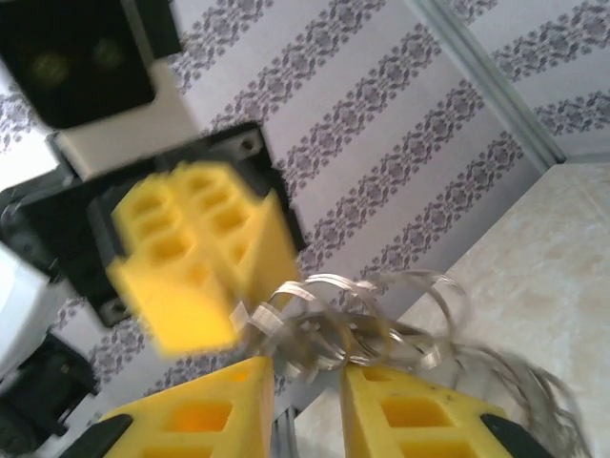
(1) how far away is the spot at pixel (x=262, y=434) from the camera in this shot
1) 36.6 centimetres 2) 7.4 centimetres 3) 12.6 centimetres 4) 21.5 centimetres
Solution: 2)
(2) How far away from the viewer does the spot at pixel (x=132, y=85) sit?
1) 42.6 centimetres 2) 7.5 centimetres 3) 23.8 centimetres 4) 13.3 centimetres
Solution: 4)
(3) Depth estimate for the spot at pixel (x=58, y=223), please.
1) 7.9 centimetres 2) 13.8 centimetres 3) 24.0 centimetres 4) 41.8 centimetres
Solution: 2)
(4) From where this photo was taken, how far away is the spot at pixel (x=354, y=160)?
1) 72.0 centimetres 2) 45.2 centimetres
Solution: 1)
(5) What's the depth of the spot at pixel (x=287, y=55) in this frame?
1) 147.7 centimetres 2) 14.1 centimetres 3) 67.5 centimetres 4) 30.8 centimetres
Solution: 3)
(6) Is the separation between the spot at pixel (x=30, y=138) and the camera under 100 centimetres?
1) No 2) Yes
Solution: 2)
(7) What's the distance from my viewpoint to the spot at pixel (x=37, y=163)?
1) 111.6 centimetres 2) 64.8 centimetres 3) 37.6 centimetres 4) 192.3 centimetres
Solution: 2)
